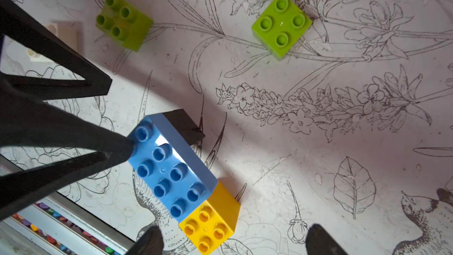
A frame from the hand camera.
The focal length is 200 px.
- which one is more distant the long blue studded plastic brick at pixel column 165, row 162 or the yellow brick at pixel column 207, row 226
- The yellow brick
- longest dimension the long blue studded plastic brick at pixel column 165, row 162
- Roughly 6.1cm
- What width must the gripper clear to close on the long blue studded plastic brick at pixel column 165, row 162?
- Roughly 3.7cm
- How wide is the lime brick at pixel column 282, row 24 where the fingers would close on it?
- Roughly 3.2cm
